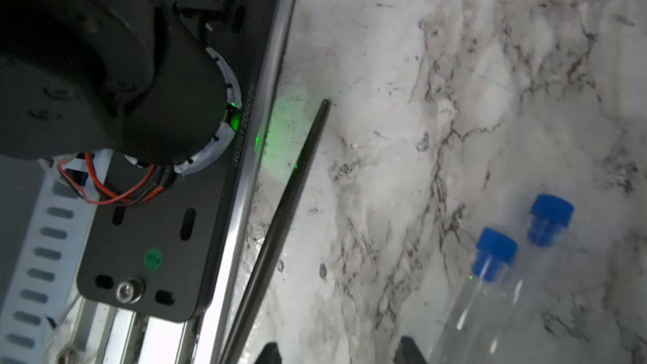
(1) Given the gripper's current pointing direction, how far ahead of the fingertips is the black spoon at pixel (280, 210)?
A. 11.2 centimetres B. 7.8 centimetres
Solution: B.
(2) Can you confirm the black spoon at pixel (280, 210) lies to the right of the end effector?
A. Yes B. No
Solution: B.
